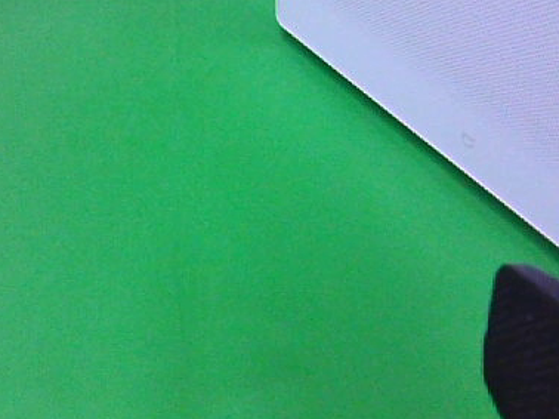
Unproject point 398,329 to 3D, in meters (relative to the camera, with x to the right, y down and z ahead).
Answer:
(0.062, 0.062, 0.406)

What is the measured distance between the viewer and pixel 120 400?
385 mm

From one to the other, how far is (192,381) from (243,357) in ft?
0.095

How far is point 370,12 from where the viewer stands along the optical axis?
0.436 m

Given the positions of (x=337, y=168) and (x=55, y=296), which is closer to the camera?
(x=55, y=296)

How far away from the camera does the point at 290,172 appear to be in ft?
1.535

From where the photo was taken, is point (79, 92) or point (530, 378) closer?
point (530, 378)

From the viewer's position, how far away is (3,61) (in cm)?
53.6

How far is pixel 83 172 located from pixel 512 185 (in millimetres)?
261

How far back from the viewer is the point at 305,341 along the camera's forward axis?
402mm

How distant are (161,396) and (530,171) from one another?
0.741 ft

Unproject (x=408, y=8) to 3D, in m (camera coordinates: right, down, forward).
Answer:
(0.071, -0.111, 0.405)

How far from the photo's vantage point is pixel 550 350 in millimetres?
110

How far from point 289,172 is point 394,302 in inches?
4.18

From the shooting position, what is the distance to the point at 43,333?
40.6 centimetres

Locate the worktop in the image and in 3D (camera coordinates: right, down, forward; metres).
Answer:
[102, 181], at (-0.115, -0.018, 0.467)

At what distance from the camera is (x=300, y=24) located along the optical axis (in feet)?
1.665
